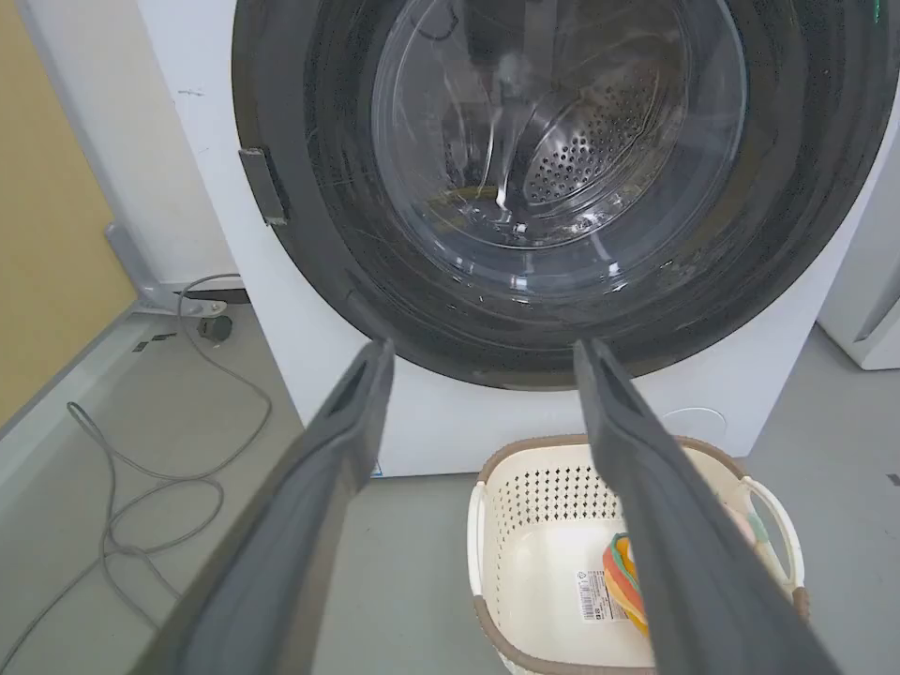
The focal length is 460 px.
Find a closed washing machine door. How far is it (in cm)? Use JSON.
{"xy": [319, 233], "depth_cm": 39.4}
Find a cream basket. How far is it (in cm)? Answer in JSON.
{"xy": [534, 443], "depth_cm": 53.8}
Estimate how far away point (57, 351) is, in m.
0.811
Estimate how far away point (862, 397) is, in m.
0.765
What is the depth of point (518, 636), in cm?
50.2
